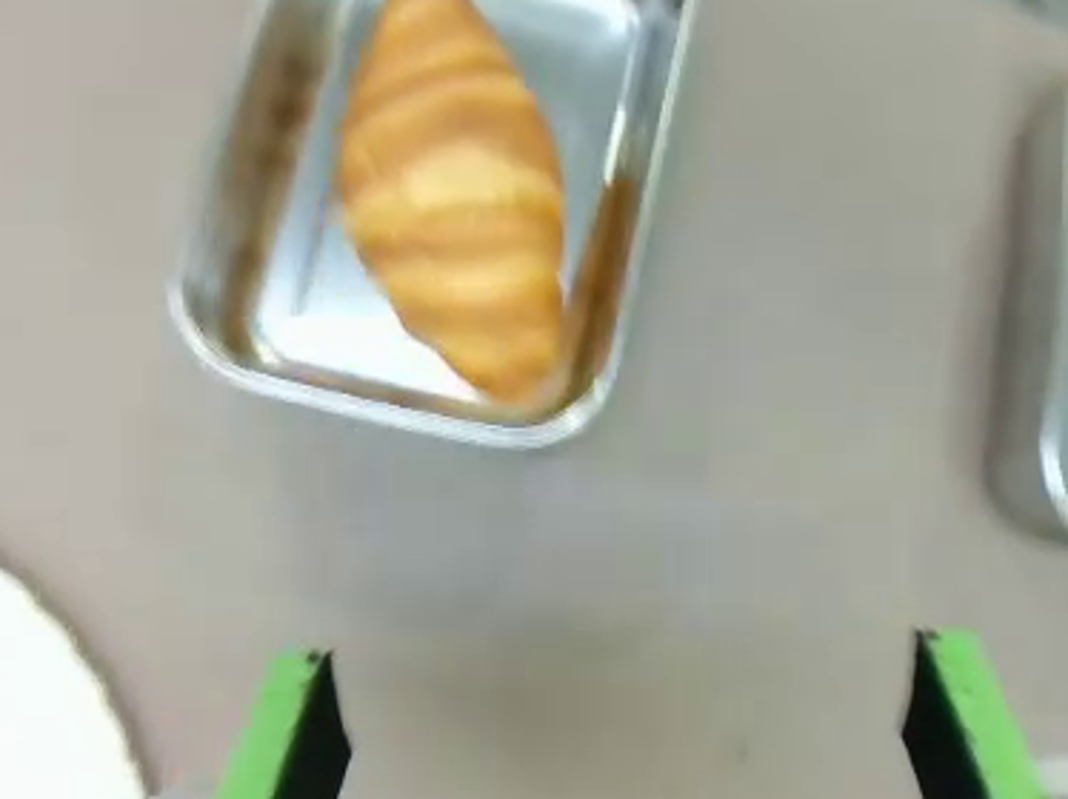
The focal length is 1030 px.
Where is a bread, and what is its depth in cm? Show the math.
Position in the image: (455, 186)
Edge pixels: (338, 196), (563, 188)
Size in pixels = sqrt((563 - 338)^2 + (196 - 188)^2) = 225 px
Physical size: about 6.9 cm
Distance = focal length * physical size / size in pixels = 1030 * 6.9 / 225 = 31.6 cm
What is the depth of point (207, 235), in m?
0.285
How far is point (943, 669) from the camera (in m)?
0.130
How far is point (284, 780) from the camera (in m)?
0.123
